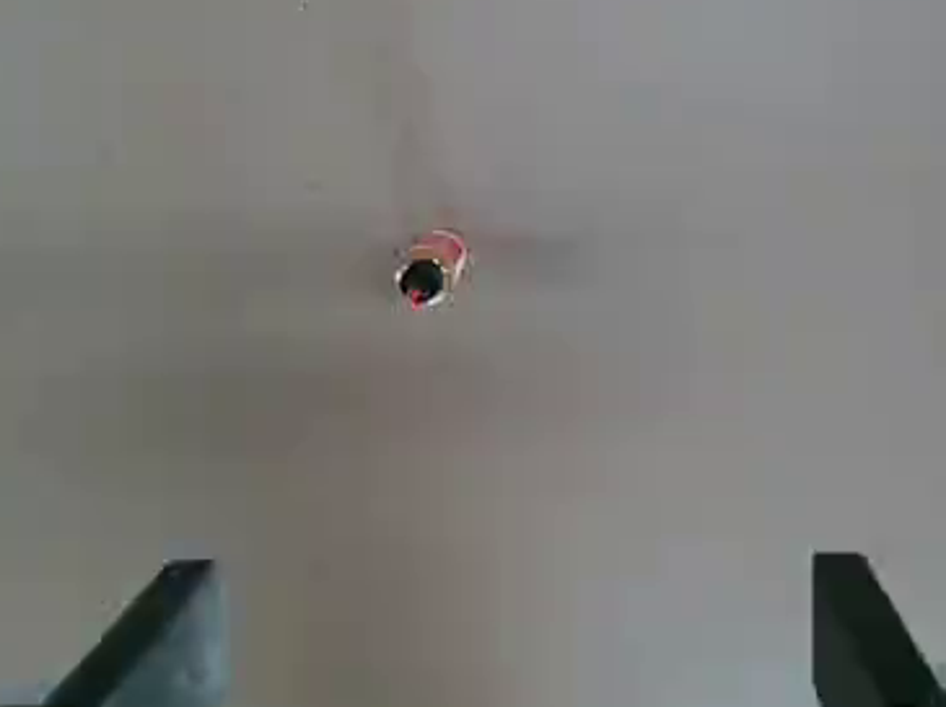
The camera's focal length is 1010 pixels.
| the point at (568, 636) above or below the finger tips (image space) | Below |
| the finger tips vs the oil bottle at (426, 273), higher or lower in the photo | Lower |
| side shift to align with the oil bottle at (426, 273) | Left by 8.0 centimeters |
